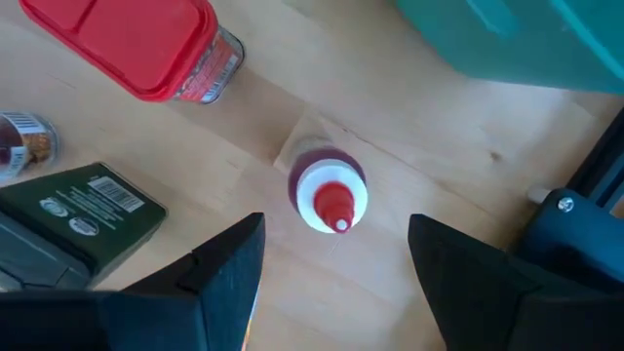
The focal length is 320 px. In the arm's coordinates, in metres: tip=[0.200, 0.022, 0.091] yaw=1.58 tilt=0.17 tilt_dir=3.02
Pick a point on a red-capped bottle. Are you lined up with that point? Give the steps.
Red-capped bottle: at (328, 191)
Going straight down, the gripper lands at: (341, 227)
Offset right in the picture ≈ -0.004 m
Offset up in the picture ≈ 0.011 m
Picture right, in the arm's axes = (cos(yaw), sin(yaw)) = (cos(1.58), sin(1.58)) = (-0.009, 1.000)
Picture up, in the arm's axes = (-sin(yaw), cos(yaw)) = (-1.000, -0.009)
Move = offset right * picture right + offset up * picture up = -0.004 * (-0.009, 1.000) + 0.011 * (-1.000, -0.009) = (-0.011, -0.004) m
New position = tip + move = (0.200, 0.022) + (-0.011, -0.004) = (0.189, 0.018) m
Distance to move = sqrt((-0.011)^2 + (-0.004)^2) = 0.012 m
Lined up (within 0.02 m)? 0.012 < 0.02, so yes
